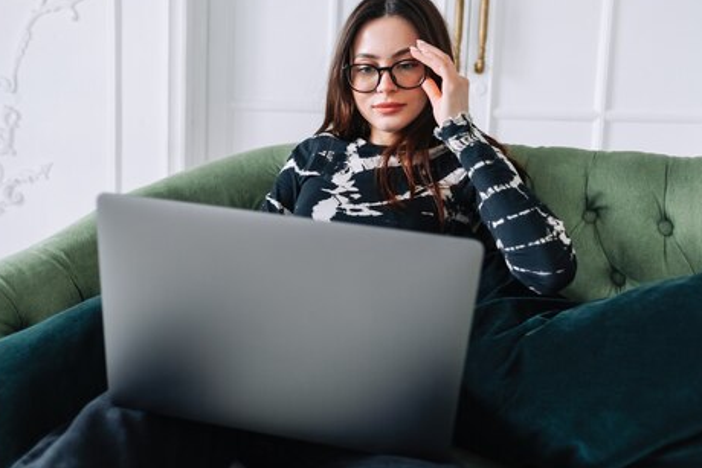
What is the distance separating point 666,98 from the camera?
7.73ft

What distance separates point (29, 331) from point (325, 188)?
563 mm

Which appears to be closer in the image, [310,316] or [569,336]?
[310,316]

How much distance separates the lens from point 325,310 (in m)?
0.66

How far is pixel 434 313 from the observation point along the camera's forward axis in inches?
25.5

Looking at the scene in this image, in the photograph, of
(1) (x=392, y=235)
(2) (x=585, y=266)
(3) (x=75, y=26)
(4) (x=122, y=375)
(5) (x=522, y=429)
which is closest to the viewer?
(1) (x=392, y=235)

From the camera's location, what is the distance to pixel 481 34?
2.30 m

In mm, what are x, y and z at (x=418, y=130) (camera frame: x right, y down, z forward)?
(121, -186, 1313)

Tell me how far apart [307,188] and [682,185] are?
0.65 m

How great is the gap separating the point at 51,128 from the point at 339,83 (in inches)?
52.6

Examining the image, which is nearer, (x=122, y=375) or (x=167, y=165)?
(x=122, y=375)

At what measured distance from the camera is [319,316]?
665mm

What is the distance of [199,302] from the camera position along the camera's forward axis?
0.68m

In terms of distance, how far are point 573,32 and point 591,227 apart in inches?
47.7

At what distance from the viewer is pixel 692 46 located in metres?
2.32

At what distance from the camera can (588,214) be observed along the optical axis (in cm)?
133

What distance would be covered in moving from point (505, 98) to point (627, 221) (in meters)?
1.16

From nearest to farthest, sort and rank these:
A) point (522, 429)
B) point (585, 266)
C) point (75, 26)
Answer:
point (522, 429)
point (585, 266)
point (75, 26)

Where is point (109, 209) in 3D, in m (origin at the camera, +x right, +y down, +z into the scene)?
(-0.23, -0.02, 0.68)

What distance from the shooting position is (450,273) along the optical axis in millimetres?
633

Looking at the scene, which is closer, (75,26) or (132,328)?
(132,328)

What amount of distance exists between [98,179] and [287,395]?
6.05ft

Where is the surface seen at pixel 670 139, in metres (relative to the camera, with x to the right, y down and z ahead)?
(1.02, -0.30, 2.39)
